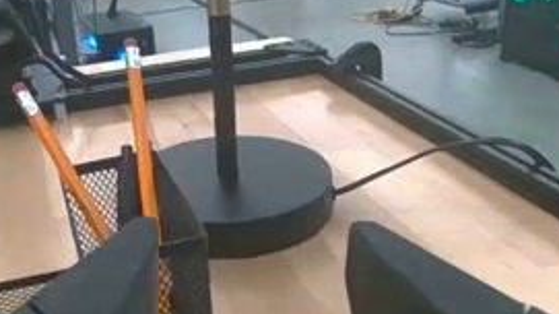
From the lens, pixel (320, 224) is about 49.3 cm away.
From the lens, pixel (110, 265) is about 8.5 cm away.
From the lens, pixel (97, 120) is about 73.9 cm away.
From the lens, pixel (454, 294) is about 8.1 cm away.
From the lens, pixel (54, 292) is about 7.6 cm away.
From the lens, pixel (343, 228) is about 49.4 cm away.
